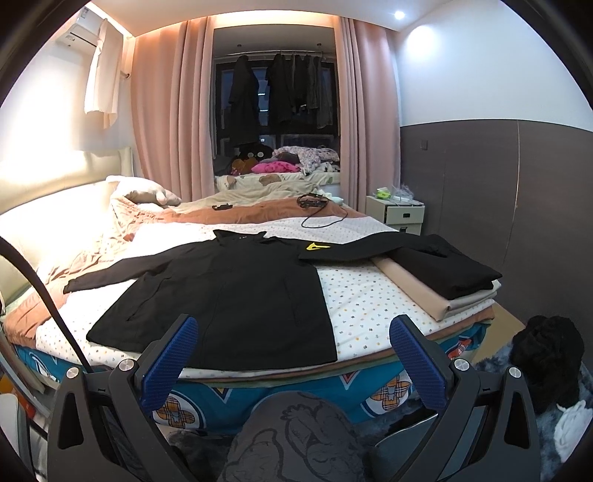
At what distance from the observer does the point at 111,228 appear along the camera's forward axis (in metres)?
0.947

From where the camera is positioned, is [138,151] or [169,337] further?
[138,151]

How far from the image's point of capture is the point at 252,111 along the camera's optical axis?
208.1cm

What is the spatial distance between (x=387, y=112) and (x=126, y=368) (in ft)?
7.809

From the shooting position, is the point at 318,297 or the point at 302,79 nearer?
the point at 318,297

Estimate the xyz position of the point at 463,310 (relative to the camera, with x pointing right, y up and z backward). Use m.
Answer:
(0.282, -0.097, -0.296)

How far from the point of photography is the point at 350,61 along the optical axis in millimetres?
1542

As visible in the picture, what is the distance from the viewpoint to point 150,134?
61.65 inches

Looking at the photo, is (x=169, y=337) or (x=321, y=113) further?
(x=321, y=113)

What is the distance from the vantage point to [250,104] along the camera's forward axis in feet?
6.659

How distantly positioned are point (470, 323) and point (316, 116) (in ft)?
7.862

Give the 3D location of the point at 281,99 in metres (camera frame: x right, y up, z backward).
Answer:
(-0.098, 1.569, -2.052)

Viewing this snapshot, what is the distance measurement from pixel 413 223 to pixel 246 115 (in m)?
1.902

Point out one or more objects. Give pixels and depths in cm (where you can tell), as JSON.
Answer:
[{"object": "black cable", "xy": [313, 202]}, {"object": "nightstand", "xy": [402, 215], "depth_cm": 173.6}]

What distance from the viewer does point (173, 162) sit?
5.451ft

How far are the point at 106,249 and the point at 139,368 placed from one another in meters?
1.194

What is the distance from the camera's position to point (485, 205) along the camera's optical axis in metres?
1.047

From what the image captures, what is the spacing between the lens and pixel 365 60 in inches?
61.38
